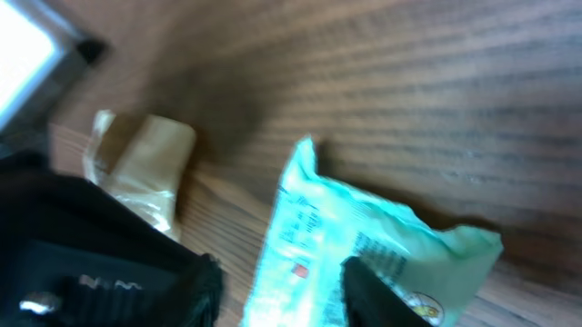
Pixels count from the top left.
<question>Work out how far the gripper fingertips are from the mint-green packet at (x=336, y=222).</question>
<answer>about 2.4cm</answer>
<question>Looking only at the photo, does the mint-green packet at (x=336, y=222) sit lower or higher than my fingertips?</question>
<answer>higher</answer>
